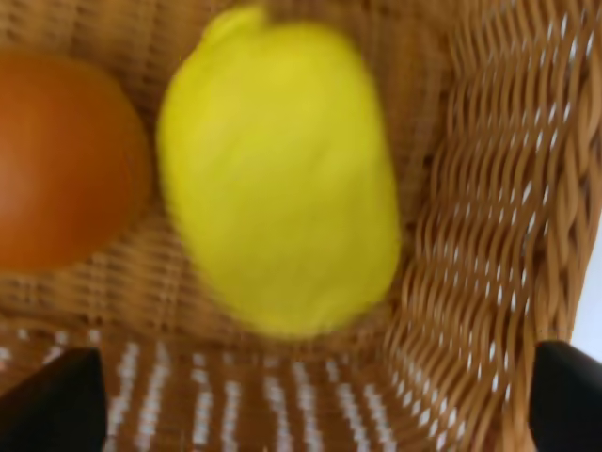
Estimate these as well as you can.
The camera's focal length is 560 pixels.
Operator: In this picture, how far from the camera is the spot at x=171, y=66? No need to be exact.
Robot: 21 cm
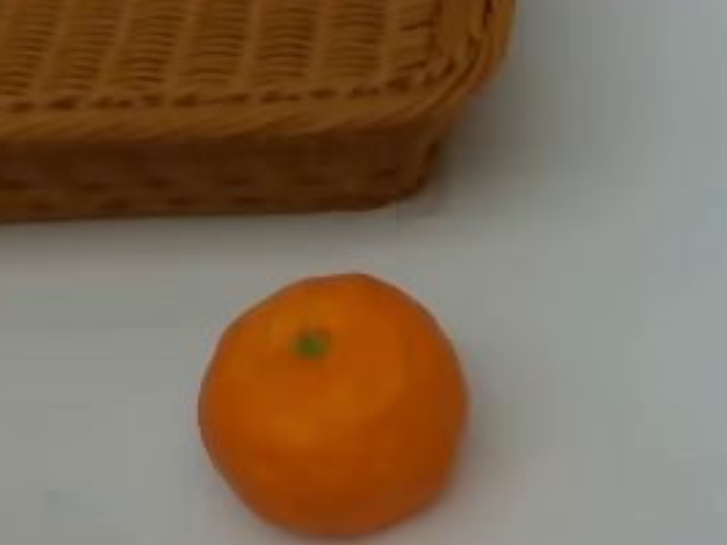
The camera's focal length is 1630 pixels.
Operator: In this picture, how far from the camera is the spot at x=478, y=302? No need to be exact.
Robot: 51 cm
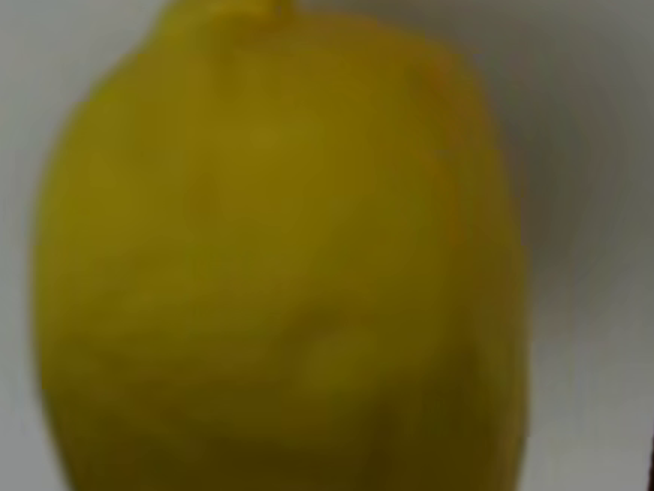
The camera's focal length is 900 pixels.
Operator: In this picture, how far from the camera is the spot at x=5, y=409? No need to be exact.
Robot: 16 cm
